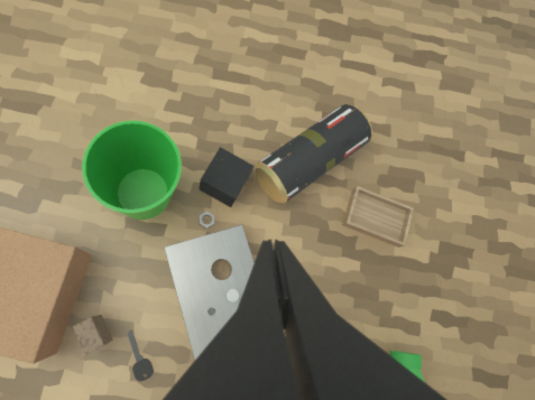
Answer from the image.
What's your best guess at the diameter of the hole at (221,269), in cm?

2.2

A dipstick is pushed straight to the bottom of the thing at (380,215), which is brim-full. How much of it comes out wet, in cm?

1.1

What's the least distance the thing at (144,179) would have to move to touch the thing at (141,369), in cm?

11.3

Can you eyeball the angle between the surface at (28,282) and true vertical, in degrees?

90

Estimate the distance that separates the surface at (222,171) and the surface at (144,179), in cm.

9.2

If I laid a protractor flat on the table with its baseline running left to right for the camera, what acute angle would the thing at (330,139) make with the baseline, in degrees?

38

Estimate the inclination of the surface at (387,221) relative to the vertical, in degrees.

90

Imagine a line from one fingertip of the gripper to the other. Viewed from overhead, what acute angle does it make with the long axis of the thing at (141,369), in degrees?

66

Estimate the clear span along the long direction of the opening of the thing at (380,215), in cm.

6.4

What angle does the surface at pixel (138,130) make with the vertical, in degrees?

8

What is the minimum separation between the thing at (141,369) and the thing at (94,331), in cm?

1.5

